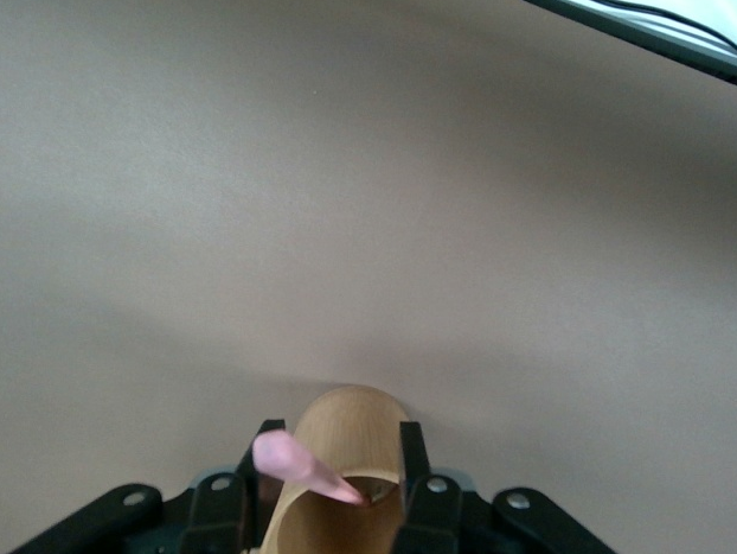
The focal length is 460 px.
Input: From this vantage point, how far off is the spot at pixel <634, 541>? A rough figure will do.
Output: about 31 centimeters
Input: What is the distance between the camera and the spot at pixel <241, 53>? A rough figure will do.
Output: about 29 centimeters
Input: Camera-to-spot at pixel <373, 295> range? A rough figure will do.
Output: about 30 centimeters
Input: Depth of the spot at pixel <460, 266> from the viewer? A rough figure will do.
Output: about 30 centimeters
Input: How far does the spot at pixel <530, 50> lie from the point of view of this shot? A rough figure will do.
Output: about 30 centimeters
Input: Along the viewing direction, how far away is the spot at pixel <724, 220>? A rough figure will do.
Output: about 31 centimeters
